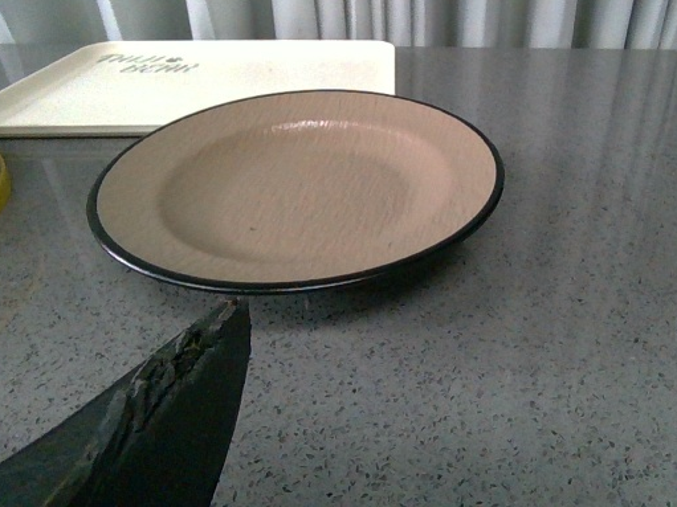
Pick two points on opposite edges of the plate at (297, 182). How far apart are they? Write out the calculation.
True size ≈ 21.6 cm
Opposite edges: (88, 214), (503, 168)
Size in the image = √((503 - 88)² + (214 - 168)²) = 418 px
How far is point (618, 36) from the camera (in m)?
0.715
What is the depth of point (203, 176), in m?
0.328
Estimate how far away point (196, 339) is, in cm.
8.3
